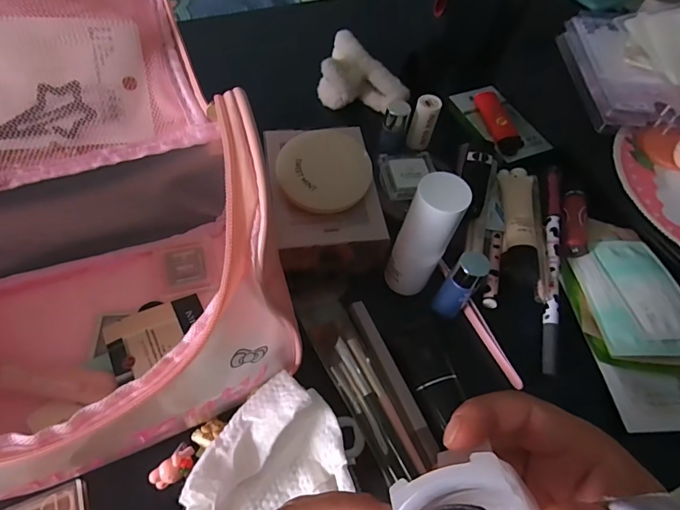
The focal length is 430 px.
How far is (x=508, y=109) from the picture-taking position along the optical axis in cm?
44.1

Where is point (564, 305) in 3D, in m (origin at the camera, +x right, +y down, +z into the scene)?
(0.160, 0.036, 0.318)

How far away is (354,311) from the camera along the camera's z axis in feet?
1.007

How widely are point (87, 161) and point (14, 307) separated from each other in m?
0.130

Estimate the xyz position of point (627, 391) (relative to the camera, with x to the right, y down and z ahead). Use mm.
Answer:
(192, 91, 300)

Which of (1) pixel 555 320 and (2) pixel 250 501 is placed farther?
(1) pixel 555 320

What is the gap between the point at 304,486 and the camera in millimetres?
235

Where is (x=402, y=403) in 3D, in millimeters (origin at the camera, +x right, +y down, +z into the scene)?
(39, 93, 272)

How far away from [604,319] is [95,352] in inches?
13.70

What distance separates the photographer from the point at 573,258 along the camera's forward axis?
35.2cm

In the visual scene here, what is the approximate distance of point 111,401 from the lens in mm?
168

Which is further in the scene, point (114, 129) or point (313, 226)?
point (313, 226)

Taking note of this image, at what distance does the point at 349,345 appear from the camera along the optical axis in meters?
0.284

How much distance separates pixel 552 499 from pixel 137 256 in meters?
0.291

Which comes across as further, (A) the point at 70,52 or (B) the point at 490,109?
(B) the point at 490,109

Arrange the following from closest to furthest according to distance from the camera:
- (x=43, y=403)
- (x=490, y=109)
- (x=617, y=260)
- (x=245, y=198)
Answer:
(x=245, y=198)
(x=43, y=403)
(x=617, y=260)
(x=490, y=109)

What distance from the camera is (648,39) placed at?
17.12 inches

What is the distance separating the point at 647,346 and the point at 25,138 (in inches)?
15.89

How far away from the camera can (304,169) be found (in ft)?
1.050

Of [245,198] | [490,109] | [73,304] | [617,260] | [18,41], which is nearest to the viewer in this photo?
[245,198]

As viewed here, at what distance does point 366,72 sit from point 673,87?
274mm

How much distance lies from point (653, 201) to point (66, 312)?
0.461m

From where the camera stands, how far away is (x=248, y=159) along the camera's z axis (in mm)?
185
